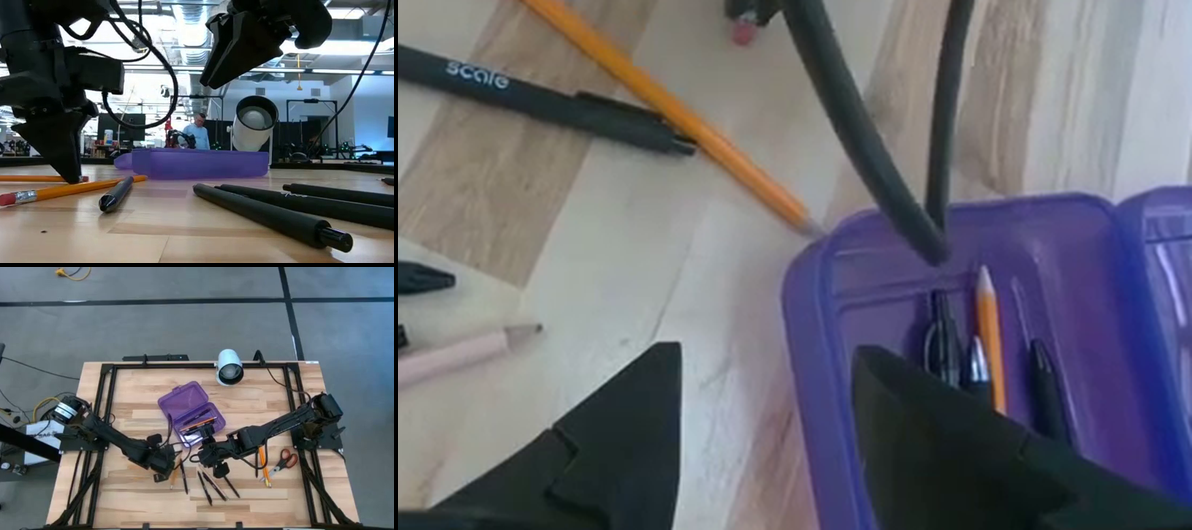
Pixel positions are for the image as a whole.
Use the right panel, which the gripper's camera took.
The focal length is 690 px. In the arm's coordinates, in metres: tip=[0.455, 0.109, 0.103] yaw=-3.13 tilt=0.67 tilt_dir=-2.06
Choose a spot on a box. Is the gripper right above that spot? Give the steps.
Box: pixel (1022, 394)
Where the gripper would land: (604, 387)
Offset right in the picture ≈ 0.164 m
Offset up in the picture ≈ -0.001 m
Picture right, in the arm's axes = (cos(yaw), sin(yaw)) = (cos(-3.13), sin(-3.13)) = (-1.000, -0.012)
Picture up, in the arm's axes = (-sin(yaw), cos(yaw)) = (0.012, -1.000)
Move = offset right · picture right + offset up · picture up = 0.164 · (-1.000, -0.012) + (-0.001) · (0.012, -1.000) = (-0.164, -0.001) m
Goal = tip + move = (0.455, 0.109) + (-0.164, -0.001) = (0.291, 0.108) m
Length of the move = √((-0.164)² + (-0.001)²) = 0.164 m
Lined up (within 0.02 m)? 0.164 ≥ 0.02, so no
